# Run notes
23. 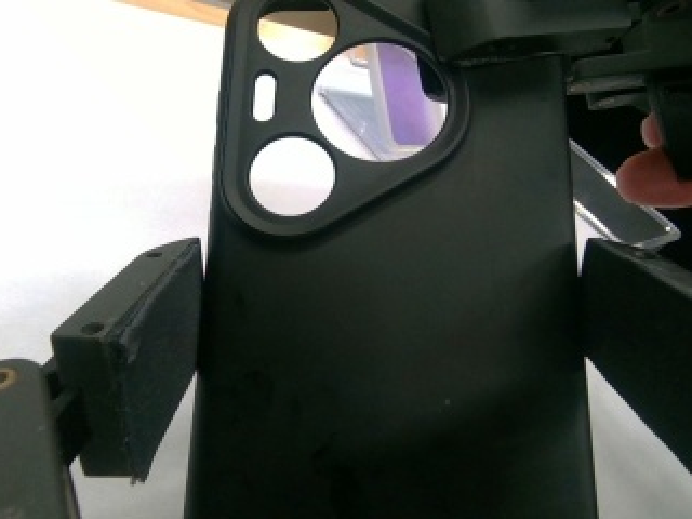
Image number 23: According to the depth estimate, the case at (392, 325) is 8.4 centimeters from the camera.
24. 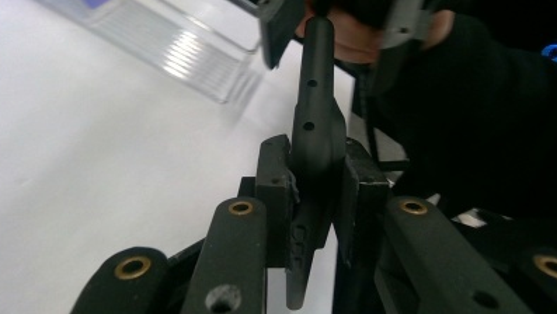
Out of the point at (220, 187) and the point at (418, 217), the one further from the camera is the point at (220, 187).
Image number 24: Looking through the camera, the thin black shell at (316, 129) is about 8.5 centimeters away.
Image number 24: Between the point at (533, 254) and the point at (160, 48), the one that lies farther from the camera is the point at (160, 48).
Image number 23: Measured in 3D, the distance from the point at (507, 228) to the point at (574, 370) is 2.8 centimeters.
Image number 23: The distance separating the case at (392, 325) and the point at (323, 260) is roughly 1.7 centimeters.
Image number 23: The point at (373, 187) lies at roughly 9.0 centimeters from the camera.
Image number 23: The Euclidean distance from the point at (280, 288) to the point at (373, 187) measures 2.6 centimeters.
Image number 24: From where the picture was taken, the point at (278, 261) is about 7.7 centimeters away.
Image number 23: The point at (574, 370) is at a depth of 8.2 centimeters.
